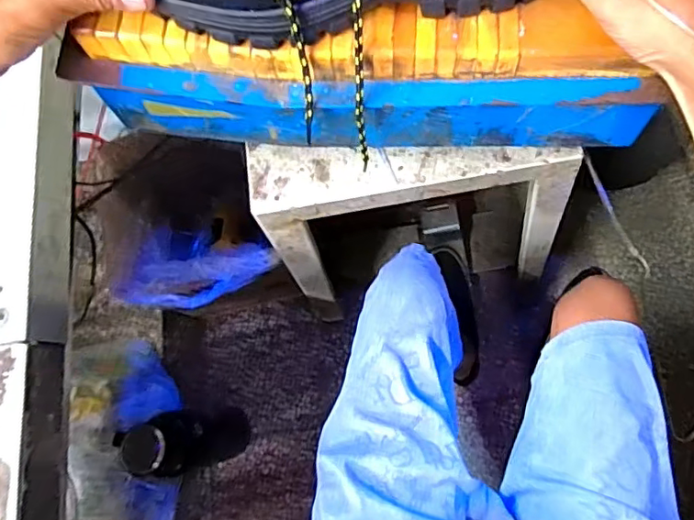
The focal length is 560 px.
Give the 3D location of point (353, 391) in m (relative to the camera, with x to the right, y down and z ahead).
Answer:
(0.009, 0.133, 0.589)

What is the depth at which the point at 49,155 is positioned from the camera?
0.510 metres

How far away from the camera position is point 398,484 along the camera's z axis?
20.78 inches

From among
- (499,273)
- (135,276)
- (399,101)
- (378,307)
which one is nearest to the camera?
(399,101)

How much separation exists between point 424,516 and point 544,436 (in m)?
0.153

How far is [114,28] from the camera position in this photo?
35.0 cm

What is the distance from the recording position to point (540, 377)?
61.1 centimetres

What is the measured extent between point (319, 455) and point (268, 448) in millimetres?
571

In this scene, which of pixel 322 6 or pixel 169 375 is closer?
pixel 322 6

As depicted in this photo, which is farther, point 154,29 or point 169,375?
point 169,375

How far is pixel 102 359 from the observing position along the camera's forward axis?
1.112 m

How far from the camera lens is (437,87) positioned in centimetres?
36.2

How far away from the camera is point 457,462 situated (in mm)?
534

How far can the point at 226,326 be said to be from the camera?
1193 millimetres

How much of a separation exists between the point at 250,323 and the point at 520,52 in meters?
0.943

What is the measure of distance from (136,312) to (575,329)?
93.6 cm

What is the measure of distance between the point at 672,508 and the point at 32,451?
1.872 feet

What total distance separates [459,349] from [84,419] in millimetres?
647

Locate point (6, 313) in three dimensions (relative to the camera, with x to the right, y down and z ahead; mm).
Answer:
(-265, 40, 474)

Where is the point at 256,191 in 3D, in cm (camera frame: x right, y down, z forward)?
(-7.9, -6.3, 51.1)

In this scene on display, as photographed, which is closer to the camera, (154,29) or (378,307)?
(154,29)

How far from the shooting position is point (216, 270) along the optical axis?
866mm

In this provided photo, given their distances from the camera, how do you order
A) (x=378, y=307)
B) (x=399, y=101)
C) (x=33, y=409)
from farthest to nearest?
(x=378, y=307) > (x=33, y=409) > (x=399, y=101)
